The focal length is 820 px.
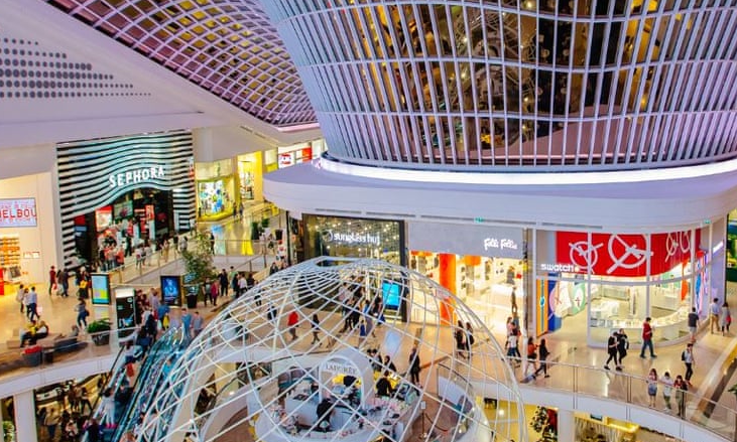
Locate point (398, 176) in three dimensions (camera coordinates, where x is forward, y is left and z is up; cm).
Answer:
(2995, -113, 162)

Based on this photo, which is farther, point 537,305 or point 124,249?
point 124,249

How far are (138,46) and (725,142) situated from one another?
27030mm

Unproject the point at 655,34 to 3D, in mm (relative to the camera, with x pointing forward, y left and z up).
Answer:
(25369, -9115, 5919)

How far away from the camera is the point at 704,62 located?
26988mm

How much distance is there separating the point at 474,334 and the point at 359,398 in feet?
8.66

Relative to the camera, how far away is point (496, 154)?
2849cm

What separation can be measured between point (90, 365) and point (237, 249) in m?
13.4

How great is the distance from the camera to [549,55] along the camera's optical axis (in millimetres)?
25961

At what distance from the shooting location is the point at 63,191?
3624 cm

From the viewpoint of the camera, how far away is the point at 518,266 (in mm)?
28097

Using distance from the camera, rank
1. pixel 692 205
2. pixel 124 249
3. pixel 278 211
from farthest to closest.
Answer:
pixel 278 211, pixel 124 249, pixel 692 205

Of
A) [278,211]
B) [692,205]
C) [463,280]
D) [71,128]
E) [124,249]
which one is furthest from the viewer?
[278,211]

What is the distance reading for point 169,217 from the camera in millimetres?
46725

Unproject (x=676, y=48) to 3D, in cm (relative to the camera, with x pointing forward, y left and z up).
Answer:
(2608, -1005, 564)

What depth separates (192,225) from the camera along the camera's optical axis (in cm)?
4761

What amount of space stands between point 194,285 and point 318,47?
32.1 feet

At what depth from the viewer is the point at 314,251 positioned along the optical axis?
29855mm

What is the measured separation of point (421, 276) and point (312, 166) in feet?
64.0

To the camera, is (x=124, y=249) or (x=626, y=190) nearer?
(x=626, y=190)

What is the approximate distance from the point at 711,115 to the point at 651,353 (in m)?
10.4

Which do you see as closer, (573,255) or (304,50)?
(573,255)

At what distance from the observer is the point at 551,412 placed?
2647 centimetres
